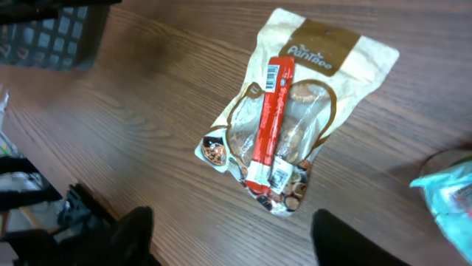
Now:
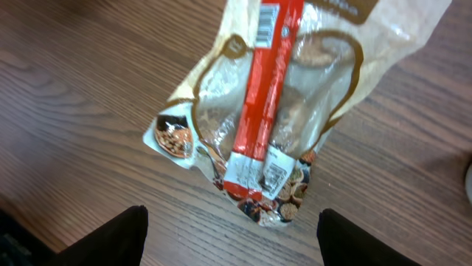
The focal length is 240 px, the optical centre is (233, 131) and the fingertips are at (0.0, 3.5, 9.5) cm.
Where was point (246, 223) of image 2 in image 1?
[264, 214]
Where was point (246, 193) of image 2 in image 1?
[261, 189]
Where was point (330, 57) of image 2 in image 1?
[314, 96]
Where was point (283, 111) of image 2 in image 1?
[284, 132]
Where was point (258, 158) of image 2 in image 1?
[267, 164]
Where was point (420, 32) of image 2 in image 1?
[376, 78]
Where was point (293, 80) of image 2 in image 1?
[292, 112]
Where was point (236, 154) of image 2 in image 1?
[253, 162]
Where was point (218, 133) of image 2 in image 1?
[242, 148]
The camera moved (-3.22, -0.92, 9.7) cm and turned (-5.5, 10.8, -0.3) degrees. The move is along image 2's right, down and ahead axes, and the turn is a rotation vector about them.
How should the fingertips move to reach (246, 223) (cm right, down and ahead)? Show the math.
In image 1: (264, 214)
Lens distortion: small
Without the rotation = (264, 214) rotated by (5.5, -10.8, 0.3) degrees = (218, 189)
Shift in y = 189 - 223 = -34 px
Pixels from centre = 189 - 131 = 58 px
Depth = (focal length * move down - pixels from centre * move ahead) / shift = (240 * (-0.92) - 58 * 9.7) / (-34) = (-220.8 - 562.6) / (-34) = -783.4 / (-34) = 23.0 cm
Right of the camera = (x - centre x) * depth / focal length = (246 - 233) * 23.0 / 240 = 1.2 cm
Down from the camera = (y - centre y) * depth / focal length = (223 - 131) * 23.0 / 240 = 8.8 cm
Offset = (right, down, depth) - fingertips = (1.2, 8.8, 23.0) - (0.0, 3.5, 9.5) = (1.2, 5.3, 13.5) cm
Would the fingertips close on that exact spot? no
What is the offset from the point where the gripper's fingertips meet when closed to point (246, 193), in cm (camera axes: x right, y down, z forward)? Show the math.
In image 1: (261, 189)
Lens distortion: small
Without the rotation = (261, 189) rotated by (5.5, -10.8, 0.3) degrees = (215, 165)
Shift in x = 215 - 246 = -31 px
Pixels from centre = 215 - 233 = -18 px
Depth = (focal length * move right - pixels from centre * move ahead) / shift = (240 * (-3.22) - (-18) * 9.7) / (-31) = (-772.8 - (-174.6)) / (-31) = -598.2 / (-31) = 19.3 cm
Right of the camera = (x - centre x) * depth / focal length = (246 - 233) * 19.3 / 240 = 1.0 cm
Down from the camera = (y - centre y) * depth / focal length = (193 - 131) * 19.3 / 240 = 5.0 cm
Offset = (right, down, depth) - fingertips = (1.0, 5.0, 19.3) - (0.0, 3.5, 9.5) = (1.0, 1.5, 9.8) cm
Would the fingertips close on that exact spot? no
